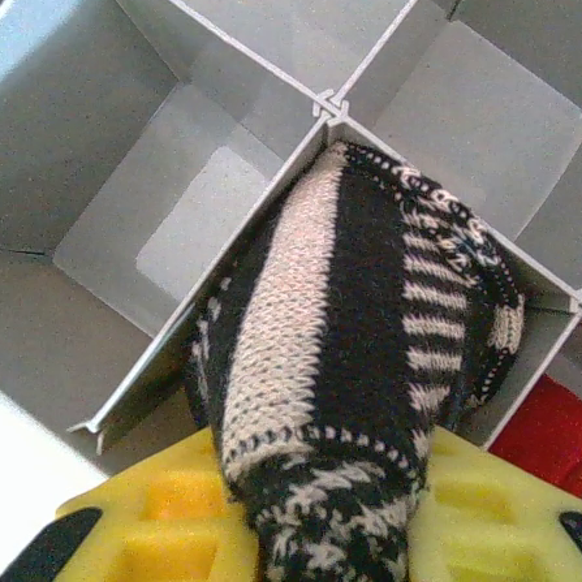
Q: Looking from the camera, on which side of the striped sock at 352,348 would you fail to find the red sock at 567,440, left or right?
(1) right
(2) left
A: (2) left
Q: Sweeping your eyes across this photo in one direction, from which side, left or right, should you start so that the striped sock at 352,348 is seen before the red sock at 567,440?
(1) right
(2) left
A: (2) left
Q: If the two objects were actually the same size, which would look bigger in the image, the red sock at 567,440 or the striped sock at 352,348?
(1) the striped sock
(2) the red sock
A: (1) the striped sock
